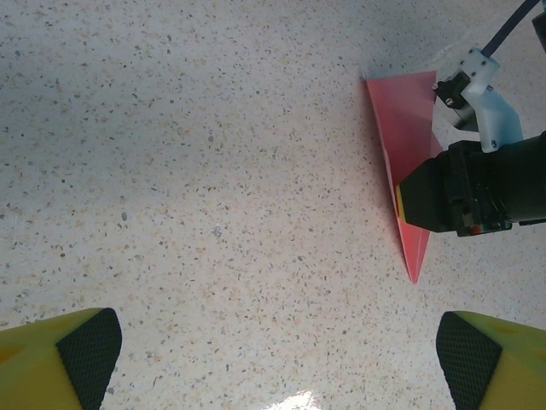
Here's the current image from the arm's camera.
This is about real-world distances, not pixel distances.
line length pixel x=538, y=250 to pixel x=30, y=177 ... 56.5 centimetres.
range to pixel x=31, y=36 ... 21.1 centimetres.
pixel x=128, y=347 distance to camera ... 20.5 centimetres.
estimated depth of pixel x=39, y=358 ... 6.5 centimetres.
